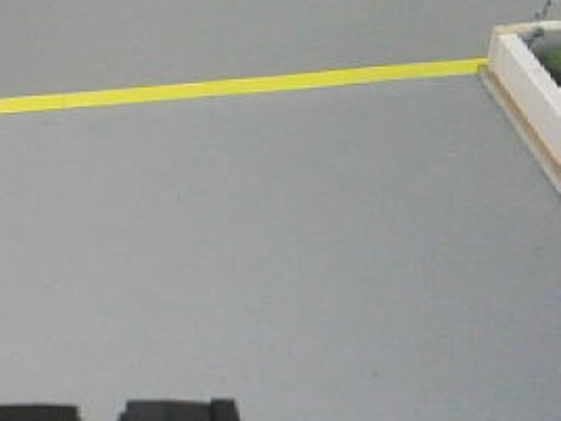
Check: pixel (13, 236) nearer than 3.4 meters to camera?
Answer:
Yes.
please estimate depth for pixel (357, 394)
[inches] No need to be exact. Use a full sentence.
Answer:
The camera is separated from pixel (357, 394) by 51 inches.
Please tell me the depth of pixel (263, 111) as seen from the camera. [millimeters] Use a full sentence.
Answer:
In camera coordinates, pixel (263, 111) has a depth of 1839 millimeters.
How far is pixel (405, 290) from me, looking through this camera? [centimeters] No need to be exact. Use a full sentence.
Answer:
Pixel (405, 290) sits 146 centimeters from the camera.
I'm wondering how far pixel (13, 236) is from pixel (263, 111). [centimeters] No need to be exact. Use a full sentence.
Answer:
distance from pixel (263, 111) to pixel (13, 236) is roughly 52 centimeters
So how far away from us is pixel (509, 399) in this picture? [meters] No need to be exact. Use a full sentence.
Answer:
Pixel (509, 399) is at a depth of 1.31 meters.
